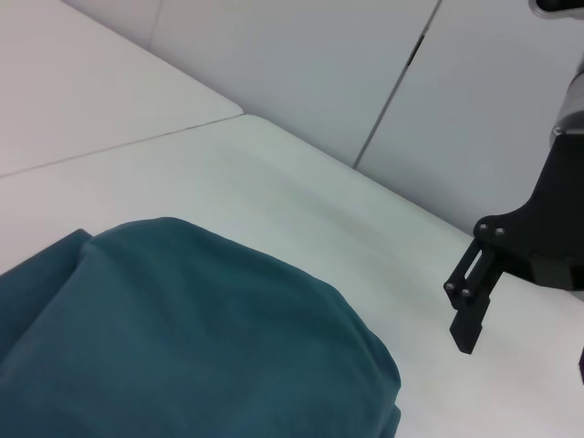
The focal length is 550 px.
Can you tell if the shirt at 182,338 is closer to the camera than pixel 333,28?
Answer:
yes
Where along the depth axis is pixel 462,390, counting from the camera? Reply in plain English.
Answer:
Pixel 462,390 sits about 45.6 cm away.
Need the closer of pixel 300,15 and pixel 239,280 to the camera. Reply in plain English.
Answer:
Pixel 239,280, by the look of it.
